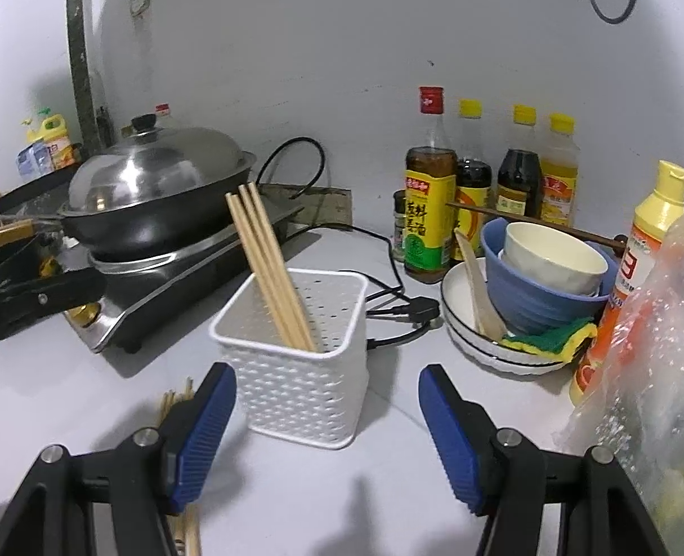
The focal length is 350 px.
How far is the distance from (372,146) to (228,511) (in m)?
0.55

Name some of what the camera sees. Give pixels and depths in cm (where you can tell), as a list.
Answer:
- power cord (418,310)
- detergent bottle (641,261)
- white perforated utensil holder (298,357): 21.6 cm

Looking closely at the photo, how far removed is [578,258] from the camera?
32.1 cm

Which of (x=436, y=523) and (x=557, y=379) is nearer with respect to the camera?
(x=436, y=523)

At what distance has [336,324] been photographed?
31.2 cm

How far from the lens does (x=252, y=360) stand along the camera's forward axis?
23.0 centimetres

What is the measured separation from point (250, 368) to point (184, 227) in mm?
250

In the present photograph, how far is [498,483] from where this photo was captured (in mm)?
64

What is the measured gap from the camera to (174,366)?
14.08 inches

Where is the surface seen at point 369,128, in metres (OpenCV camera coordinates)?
(0.048, -0.248, 0.539)

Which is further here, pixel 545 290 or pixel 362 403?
pixel 362 403

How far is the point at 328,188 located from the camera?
2.086 feet

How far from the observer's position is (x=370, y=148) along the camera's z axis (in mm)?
557

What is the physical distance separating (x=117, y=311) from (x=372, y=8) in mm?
559

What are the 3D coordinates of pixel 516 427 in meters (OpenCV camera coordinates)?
(0.162, 0.136, 0.267)

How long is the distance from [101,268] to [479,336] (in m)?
0.47

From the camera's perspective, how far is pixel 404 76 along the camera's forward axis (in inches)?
18.27

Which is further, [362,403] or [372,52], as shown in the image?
[372,52]
